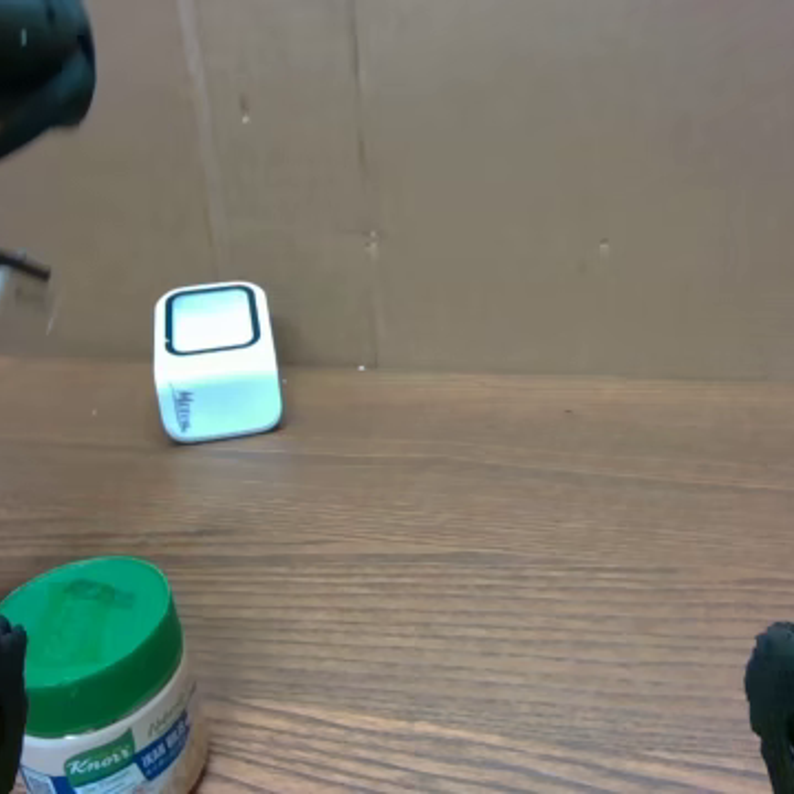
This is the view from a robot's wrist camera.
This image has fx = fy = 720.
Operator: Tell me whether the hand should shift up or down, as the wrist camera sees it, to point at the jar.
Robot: down
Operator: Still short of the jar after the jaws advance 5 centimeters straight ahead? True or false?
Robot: true
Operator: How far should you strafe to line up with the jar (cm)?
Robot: left by 10.1 centimeters
